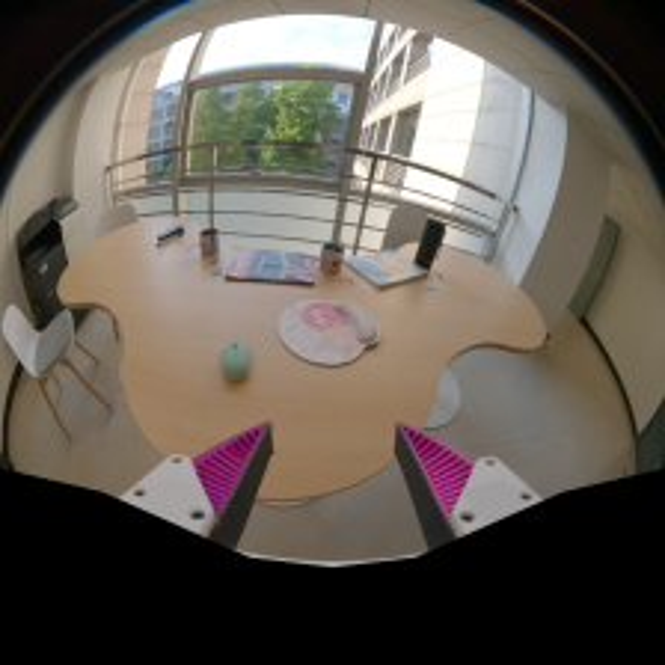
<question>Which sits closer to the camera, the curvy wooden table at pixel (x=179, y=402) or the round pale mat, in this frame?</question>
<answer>the curvy wooden table</answer>
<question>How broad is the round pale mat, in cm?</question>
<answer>approx. 23.1 centimetres</answer>
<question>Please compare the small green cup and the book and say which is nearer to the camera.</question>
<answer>the small green cup</answer>
